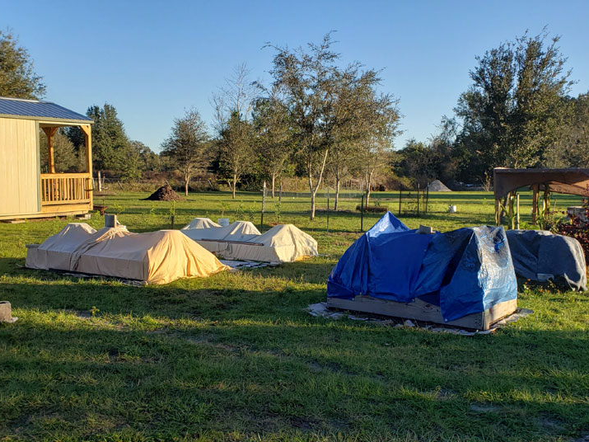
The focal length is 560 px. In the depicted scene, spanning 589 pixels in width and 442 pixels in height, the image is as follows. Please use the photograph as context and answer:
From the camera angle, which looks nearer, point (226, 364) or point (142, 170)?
point (226, 364)

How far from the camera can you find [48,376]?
5102 millimetres

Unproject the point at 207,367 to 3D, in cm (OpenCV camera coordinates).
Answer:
(-86, 144, 544)

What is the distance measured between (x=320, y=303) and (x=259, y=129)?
15.6 meters

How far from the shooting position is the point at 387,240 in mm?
8080

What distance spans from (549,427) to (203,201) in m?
29.7

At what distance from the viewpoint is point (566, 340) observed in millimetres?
6797

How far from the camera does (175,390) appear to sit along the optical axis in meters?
4.86

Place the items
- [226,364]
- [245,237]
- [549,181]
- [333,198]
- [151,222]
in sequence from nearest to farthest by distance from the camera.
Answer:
[226,364] < [245,237] < [549,181] < [151,222] < [333,198]

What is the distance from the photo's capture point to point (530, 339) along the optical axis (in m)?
6.81

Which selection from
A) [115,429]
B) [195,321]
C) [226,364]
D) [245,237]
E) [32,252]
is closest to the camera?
[115,429]

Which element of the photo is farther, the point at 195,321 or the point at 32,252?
the point at 32,252

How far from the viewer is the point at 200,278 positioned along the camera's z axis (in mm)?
10512

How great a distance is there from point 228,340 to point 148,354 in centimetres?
100

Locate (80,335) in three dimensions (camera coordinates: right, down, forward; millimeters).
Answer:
(-2573, 1370, 6580)

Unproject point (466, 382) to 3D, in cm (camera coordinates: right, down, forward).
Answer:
(160, 150, 525)

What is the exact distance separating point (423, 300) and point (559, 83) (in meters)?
20.7

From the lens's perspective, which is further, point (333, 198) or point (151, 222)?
point (333, 198)

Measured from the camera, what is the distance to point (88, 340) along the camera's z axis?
6.38m

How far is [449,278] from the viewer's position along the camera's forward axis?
7.45 m

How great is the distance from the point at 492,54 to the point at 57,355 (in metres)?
23.8

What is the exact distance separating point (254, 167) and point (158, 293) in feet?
106

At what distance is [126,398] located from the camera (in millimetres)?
4662
